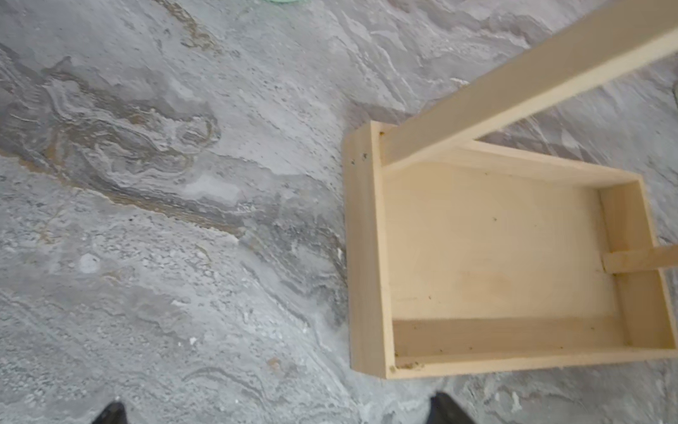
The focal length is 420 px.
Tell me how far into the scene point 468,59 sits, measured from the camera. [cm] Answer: Its depth is about 40.1 centimetres.
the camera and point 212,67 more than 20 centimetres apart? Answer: Yes
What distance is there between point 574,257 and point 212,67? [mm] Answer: ~350 millimetres
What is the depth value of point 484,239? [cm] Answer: 36.6 centimetres, roughly.
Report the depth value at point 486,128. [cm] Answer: Its depth is about 22.5 centimetres.
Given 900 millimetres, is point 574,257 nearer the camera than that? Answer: Yes
